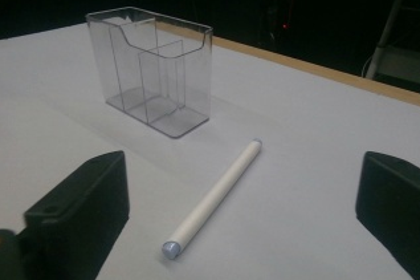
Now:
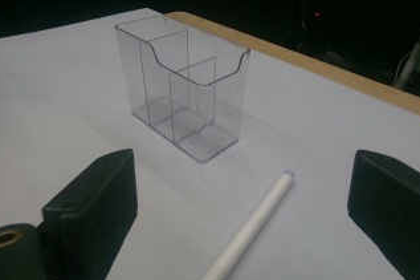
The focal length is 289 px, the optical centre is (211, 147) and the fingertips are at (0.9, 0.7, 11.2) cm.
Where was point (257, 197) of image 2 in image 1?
[229, 162]
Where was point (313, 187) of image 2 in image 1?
[281, 152]
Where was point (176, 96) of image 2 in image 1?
[149, 85]
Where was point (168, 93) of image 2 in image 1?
[141, 83]
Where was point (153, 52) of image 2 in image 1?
[122, 34]
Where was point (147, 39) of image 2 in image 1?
[117, 23]
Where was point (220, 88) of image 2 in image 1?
[188, 63]
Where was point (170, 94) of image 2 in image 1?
[142, 84]
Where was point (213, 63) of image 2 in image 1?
[180, 43]
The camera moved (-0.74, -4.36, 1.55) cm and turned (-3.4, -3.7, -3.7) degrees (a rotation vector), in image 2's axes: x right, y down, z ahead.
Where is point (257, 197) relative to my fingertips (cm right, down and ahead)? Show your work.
In image 1: (229, 162)
Lens distortion: small
Without the rotation = (229, 162) rotated by (3.4, 3.7, 3.7) degrees = (247, 147)
Parallax in y = 147 - 197 = -50 px
Pixels from centre = 147 - 147 = 0 px
Depth = (focal length * move down - pixels from centre * move ahead) / parallax = (289 * (-4.36) - 0 * 1.55) / (-50) = (-1260.04 - 0) / (-50) = -1260.04 / (-50) = 25.2 cm
Right of the camera = (x - centre x) * depth / focal length = (257 - 211) * 25.2 / 289 = 4.0 cm
Down from the camera = (y - centre y) * depth / focal length = (197 - 147) * 25.2 / 289 = 4.4 cm
From the fingertips = (right, down, depth) - fingertips = (4.0, 4.4, 25.2) - (0.9, 0.7, 11.2) = (3.1, 3.7, 14.0) cm
Between the fingers? no
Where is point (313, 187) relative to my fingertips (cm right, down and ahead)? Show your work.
In image 1: (281, 152)
Lens distortion: small
Without the rotation = (281, 152) rotated by (3.4, 3.7, 3.7) degrees = (301, 140)
Parallax in y = 140 - 187 = -47 px
Pixels from centre = 140 - 147 = -7 px
Depth = (focal length * move down - pixels from centre * move ahead) / parallax = (289 * (-4.36) - (-7) * 1.55) / (-47) = (-1260.04 - (-10.85)) / (-47) = -1249.19 / (-47) = 26.6 cm
Right of the camera = (x - centre x) * depth / focal length = (313 - 211) * 26.6 / 289 = 9.4 cm
Down from the camera = (y - centre y) * depth / focal length = (187 - 147) * 26.6 / 289 = 3.7 cm
From the fingertips = (right, down, depth) - fingertips = (9.4, 3.7, 26.6) - (0.9, 0.7, 11.2) = (8.5, 3.0, 15.4) cm
Between the fingers? no
